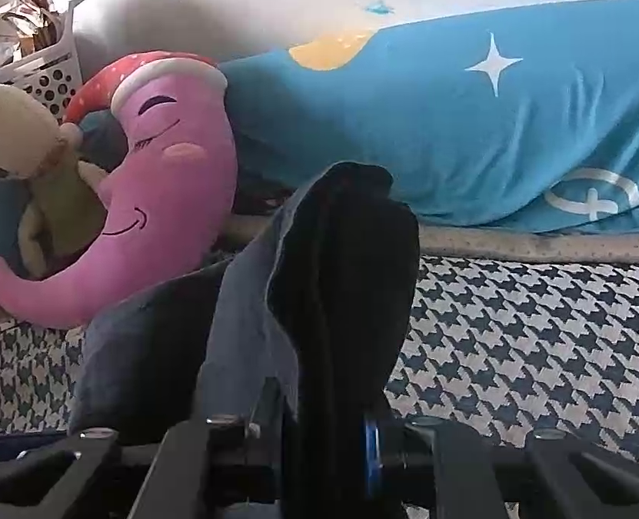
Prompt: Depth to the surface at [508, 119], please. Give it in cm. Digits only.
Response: 42.7

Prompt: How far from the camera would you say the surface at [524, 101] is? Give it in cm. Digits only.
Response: 41.5

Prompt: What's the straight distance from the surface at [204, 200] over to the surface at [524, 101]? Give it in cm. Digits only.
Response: 28.6

